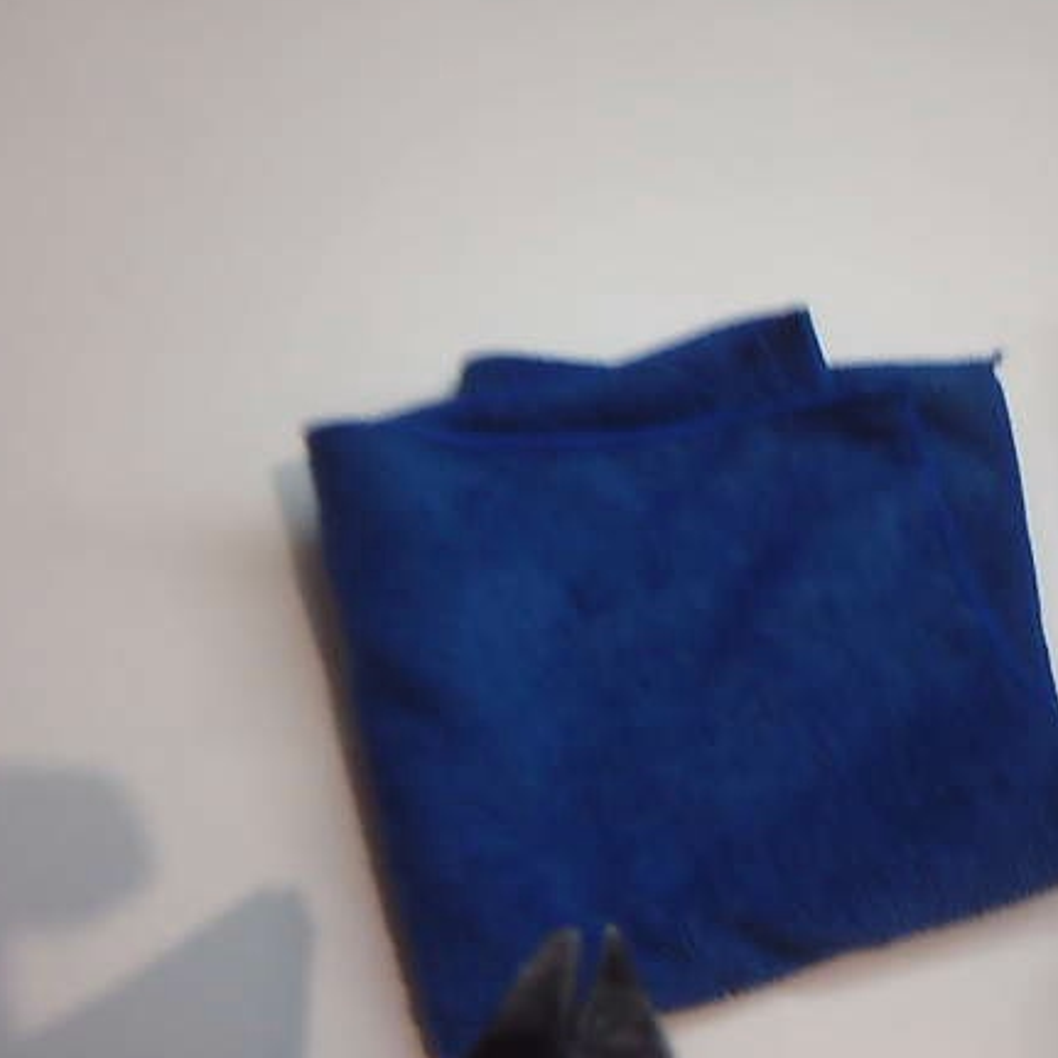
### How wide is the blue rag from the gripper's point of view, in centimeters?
16.8

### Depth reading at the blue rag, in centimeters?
26.4

